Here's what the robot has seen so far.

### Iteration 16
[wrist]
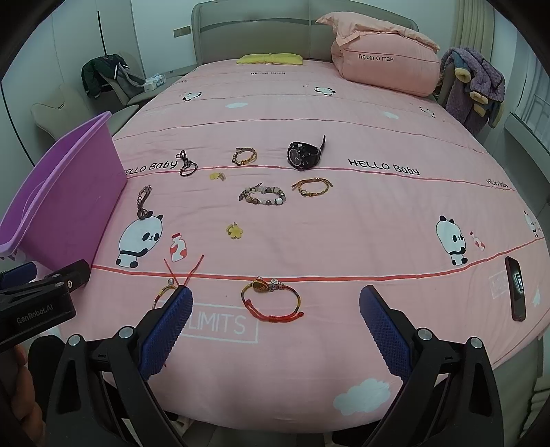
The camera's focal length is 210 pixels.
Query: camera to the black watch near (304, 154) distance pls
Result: 40 centimetres.
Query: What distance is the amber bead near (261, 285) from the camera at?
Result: 26 centimetres.
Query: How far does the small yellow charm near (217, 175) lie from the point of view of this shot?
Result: 40 centimetres.

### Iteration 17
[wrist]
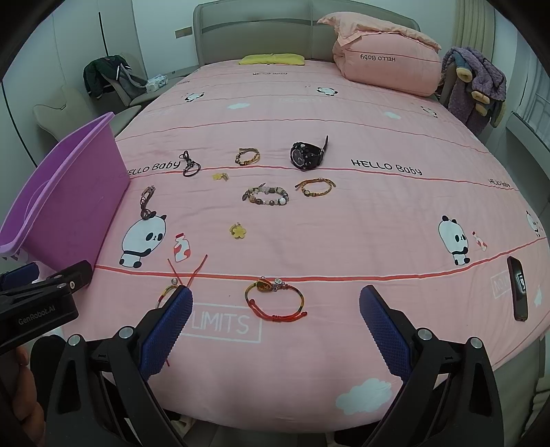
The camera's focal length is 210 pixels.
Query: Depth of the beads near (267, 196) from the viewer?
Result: 37 centimetres.
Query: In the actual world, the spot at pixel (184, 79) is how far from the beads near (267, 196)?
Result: 132 centimetres.
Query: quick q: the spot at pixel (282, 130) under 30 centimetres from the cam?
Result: No.
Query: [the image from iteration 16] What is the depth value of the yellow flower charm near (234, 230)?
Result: 32 centimetres.
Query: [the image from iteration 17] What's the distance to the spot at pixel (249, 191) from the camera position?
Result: 38 centimetres.

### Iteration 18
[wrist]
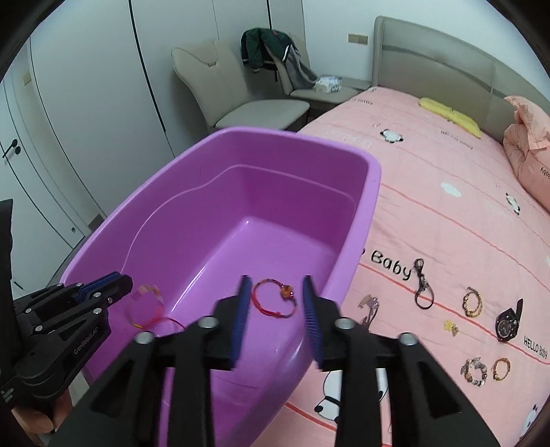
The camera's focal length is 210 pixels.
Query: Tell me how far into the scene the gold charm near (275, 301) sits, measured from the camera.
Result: 31 centimetres.
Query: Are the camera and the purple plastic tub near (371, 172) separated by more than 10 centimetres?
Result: Yes.
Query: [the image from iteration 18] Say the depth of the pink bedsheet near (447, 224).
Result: 38 centimetres.
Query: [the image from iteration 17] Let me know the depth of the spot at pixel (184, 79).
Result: 103 centimetres.
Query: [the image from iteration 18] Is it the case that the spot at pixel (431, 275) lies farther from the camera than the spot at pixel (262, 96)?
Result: No.
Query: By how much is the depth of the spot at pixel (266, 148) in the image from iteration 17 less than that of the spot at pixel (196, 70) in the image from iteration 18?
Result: 24 centimetres.
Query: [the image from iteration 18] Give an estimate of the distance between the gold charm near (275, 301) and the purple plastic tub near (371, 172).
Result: 22 centimetres.
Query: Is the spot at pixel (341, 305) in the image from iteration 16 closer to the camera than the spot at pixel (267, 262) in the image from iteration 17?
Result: Yes.
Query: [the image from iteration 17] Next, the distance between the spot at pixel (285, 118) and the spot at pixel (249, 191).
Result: 34 centimetres.
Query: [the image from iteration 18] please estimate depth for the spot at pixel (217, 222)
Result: 36 centimetres.
